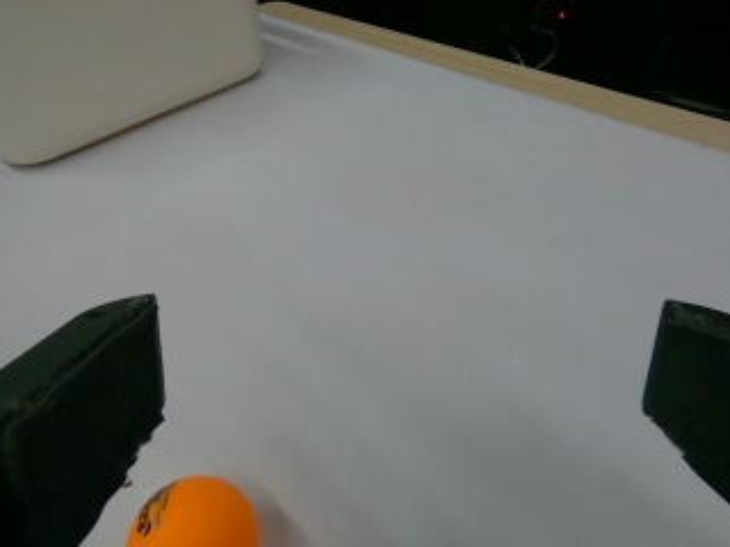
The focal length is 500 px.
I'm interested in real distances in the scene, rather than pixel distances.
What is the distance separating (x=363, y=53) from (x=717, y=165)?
32.3 centimetres

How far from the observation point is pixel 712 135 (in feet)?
1.179

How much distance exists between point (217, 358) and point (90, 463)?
0.168 meters

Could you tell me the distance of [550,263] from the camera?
26.9 centimetres

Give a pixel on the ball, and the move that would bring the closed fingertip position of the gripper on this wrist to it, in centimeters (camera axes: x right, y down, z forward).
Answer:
[192, 513], offset (-5.8, 6.6, 3.5)

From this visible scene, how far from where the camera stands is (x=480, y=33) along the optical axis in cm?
148.2

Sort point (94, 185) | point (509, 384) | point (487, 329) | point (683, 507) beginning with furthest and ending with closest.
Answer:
point (94, 185), point (487, 329), point (509, 384), point (683, 507)

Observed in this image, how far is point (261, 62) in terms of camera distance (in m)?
0.456

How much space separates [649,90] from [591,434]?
1531 millimetres

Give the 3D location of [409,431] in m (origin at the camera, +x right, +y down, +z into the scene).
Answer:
(0.018, 0.064, 0.202)

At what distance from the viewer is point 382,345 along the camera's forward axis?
9.20 inches

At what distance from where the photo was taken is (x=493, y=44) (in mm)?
1533

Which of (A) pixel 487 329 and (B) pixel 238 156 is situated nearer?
(A) pixel 487 329

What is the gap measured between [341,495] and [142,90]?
0.343 meters

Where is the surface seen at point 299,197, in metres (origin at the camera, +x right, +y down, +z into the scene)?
(-0.042, -0.050, 0.321)

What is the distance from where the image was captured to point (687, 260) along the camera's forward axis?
267 mm

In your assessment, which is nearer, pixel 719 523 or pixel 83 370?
pixel 83 370

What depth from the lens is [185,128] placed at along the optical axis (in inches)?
15.57
